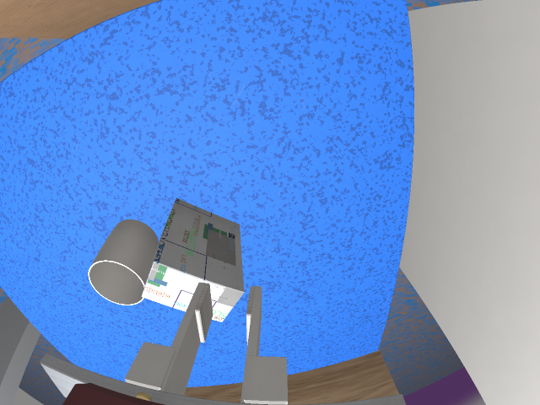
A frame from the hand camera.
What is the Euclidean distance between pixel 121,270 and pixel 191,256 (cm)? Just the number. 15.6
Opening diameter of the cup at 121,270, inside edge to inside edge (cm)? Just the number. 7.0
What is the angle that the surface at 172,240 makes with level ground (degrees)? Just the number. 90
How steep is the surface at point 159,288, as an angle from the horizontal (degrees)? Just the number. 0
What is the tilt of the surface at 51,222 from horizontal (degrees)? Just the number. 0
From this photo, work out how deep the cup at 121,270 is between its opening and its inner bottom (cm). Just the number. 8.3
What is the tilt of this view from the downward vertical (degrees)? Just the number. 29
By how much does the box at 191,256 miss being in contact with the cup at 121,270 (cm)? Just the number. 1.2
